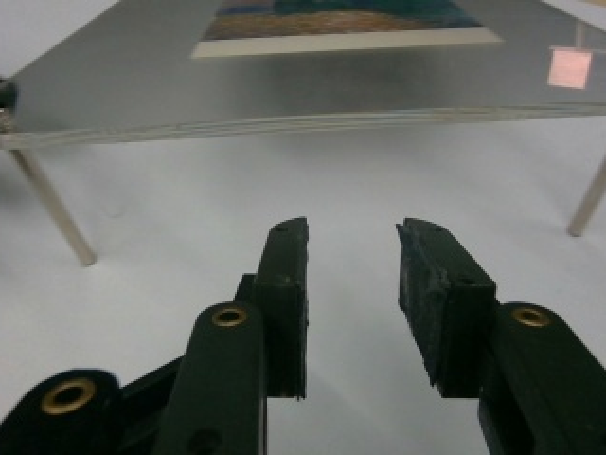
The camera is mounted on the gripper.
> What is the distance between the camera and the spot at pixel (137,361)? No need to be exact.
150 mm
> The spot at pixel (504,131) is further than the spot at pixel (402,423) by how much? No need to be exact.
91 mm
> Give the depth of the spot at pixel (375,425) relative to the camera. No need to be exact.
131 mm
